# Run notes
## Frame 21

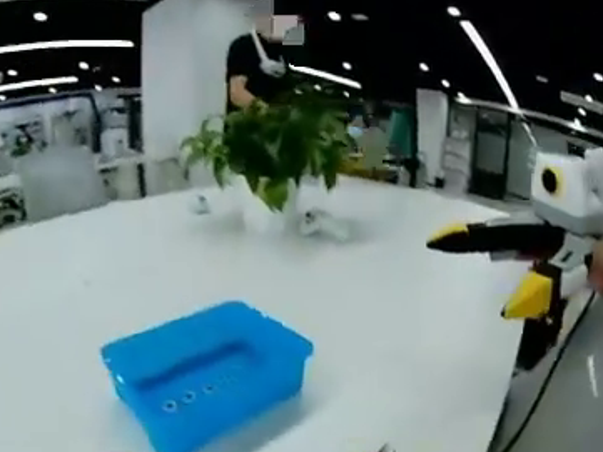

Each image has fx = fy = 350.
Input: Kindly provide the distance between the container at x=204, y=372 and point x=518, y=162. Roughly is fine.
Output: 5.8 m
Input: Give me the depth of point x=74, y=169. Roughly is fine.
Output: 1.6 m
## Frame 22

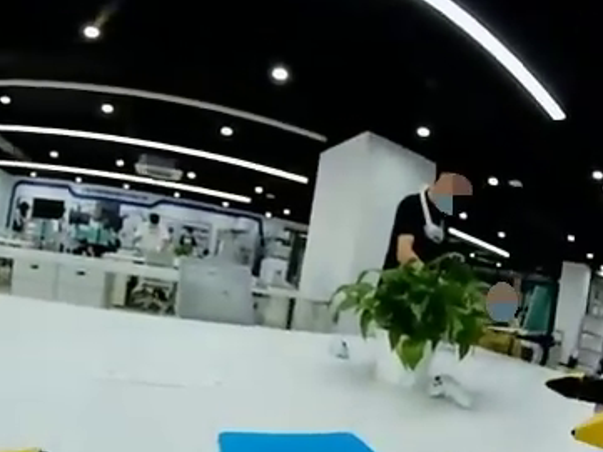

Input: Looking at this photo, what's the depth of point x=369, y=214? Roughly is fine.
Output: 3.5 m
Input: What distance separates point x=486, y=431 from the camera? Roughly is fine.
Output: 0.5 m
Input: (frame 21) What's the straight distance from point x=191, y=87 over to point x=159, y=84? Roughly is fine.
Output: 0.6 m
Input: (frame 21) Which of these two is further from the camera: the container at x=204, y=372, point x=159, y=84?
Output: point x=159, y=84
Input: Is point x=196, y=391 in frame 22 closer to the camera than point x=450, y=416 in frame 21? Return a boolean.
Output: false
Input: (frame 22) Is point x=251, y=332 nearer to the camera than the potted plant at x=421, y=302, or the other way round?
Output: the potted plant at x=421, y=302
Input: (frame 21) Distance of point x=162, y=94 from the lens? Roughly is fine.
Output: 3.2 m
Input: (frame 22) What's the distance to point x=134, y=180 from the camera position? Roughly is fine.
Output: 4.9 m
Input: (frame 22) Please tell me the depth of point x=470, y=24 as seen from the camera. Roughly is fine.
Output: 1.5 m
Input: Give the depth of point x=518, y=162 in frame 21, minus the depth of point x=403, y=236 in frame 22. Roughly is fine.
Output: 3.0 m
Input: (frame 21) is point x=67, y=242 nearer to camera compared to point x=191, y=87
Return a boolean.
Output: true
